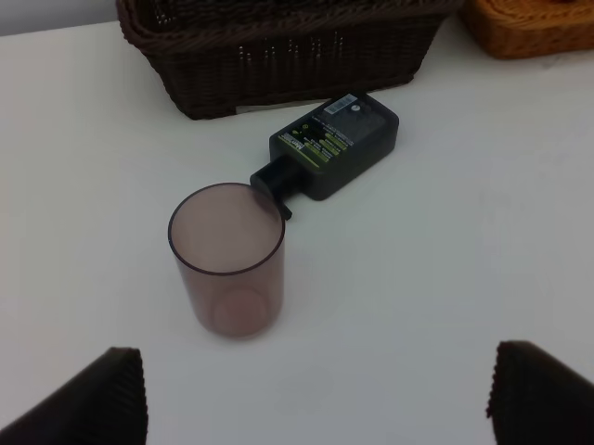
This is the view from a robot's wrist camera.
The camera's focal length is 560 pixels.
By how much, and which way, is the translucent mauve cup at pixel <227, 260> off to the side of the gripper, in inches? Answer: left 2 inches
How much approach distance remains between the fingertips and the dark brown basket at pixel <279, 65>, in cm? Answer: 41 centimeters
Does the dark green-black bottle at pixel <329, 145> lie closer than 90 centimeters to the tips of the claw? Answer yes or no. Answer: yes
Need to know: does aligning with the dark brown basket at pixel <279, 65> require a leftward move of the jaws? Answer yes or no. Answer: yes
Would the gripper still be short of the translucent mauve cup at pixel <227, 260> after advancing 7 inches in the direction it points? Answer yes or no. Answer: yes
